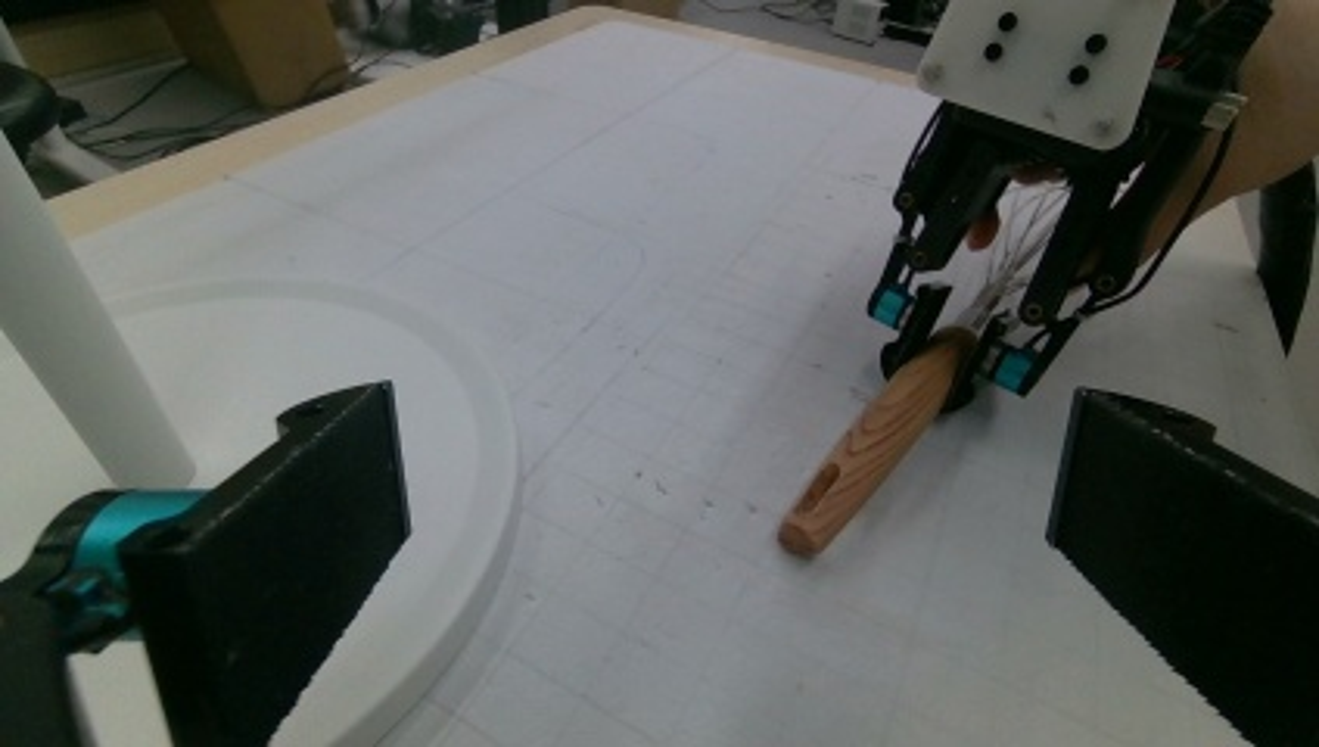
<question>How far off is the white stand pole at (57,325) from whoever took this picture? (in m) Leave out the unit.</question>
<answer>0.157</answer>
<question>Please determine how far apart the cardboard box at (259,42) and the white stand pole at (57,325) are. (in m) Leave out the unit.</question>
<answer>1.903</answer>
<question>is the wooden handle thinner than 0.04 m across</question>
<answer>Yes.</answer>
